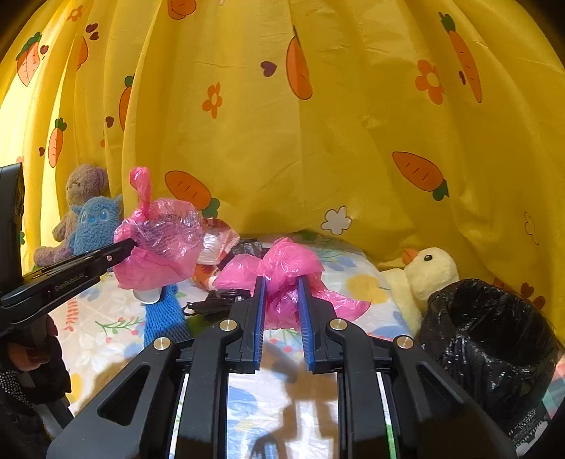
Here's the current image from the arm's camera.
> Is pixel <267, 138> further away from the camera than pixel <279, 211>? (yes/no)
no
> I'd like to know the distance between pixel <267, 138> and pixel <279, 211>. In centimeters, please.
14.5
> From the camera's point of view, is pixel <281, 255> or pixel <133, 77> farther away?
pixel <133, 77>
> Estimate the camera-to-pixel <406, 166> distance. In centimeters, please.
42.1
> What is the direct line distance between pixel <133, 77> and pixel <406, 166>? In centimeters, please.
70.0
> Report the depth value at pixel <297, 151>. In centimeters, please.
36.3
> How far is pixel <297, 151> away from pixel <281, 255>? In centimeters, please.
28.1
